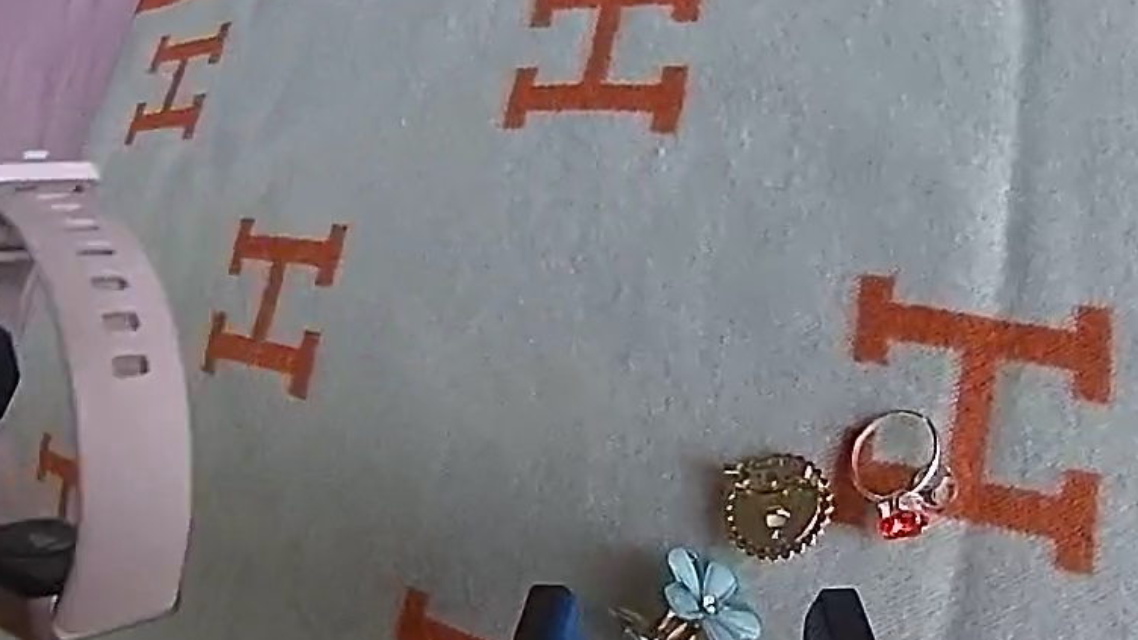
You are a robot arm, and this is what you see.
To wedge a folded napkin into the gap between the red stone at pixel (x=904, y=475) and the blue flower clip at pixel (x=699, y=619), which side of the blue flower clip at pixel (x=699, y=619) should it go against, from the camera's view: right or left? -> right
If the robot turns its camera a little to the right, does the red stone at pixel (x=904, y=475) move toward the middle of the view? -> yes
